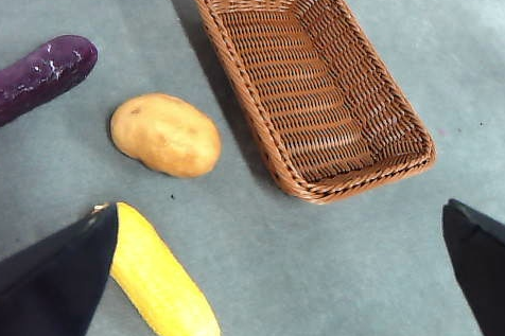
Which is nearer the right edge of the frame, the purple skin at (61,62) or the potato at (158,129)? The potato
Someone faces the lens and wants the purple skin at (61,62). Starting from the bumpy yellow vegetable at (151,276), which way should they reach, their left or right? Right
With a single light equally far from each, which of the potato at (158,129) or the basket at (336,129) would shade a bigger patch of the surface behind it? The basket
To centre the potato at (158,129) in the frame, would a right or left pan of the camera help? Left
